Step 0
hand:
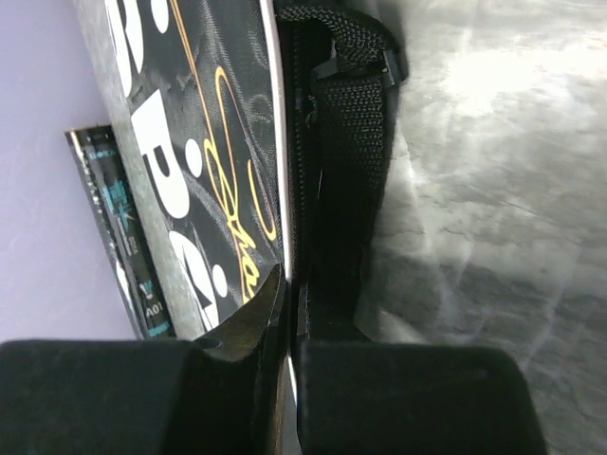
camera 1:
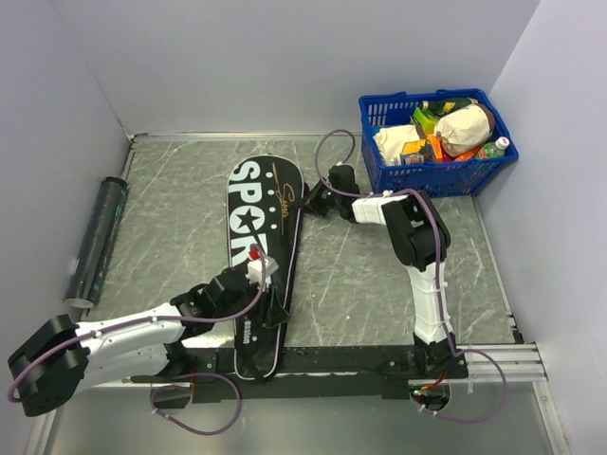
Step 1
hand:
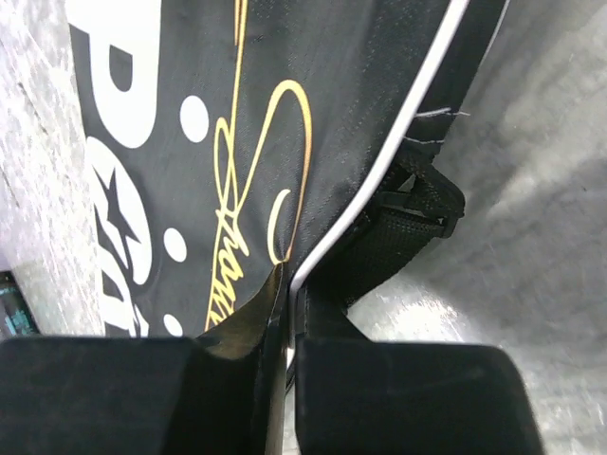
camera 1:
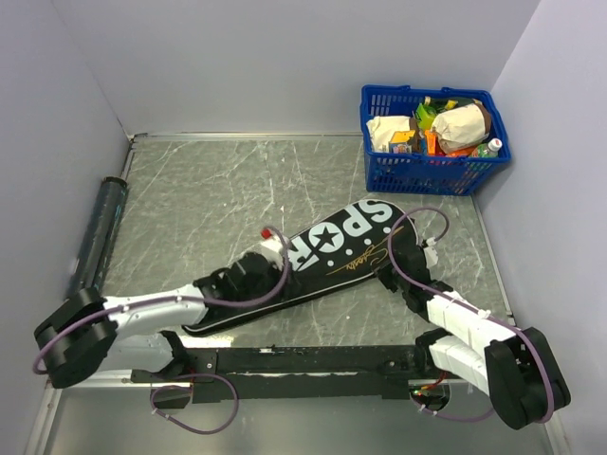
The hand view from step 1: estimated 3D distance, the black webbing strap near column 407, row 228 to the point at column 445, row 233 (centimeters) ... 1.1
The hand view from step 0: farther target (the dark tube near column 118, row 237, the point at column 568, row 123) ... dark tube near column 118, row 237
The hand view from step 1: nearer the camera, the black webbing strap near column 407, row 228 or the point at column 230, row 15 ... black webbing strap near column 407, row 228
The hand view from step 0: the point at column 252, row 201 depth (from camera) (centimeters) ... 16.3
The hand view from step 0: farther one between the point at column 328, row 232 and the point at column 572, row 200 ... point at column 328, row 232
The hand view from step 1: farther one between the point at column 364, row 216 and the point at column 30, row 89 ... point at column 30, row 89
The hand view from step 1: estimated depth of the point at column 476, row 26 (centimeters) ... 9.6
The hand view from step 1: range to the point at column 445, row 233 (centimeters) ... 11.2
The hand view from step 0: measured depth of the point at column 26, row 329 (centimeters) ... 59.0
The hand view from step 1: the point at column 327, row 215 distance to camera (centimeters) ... 12.3
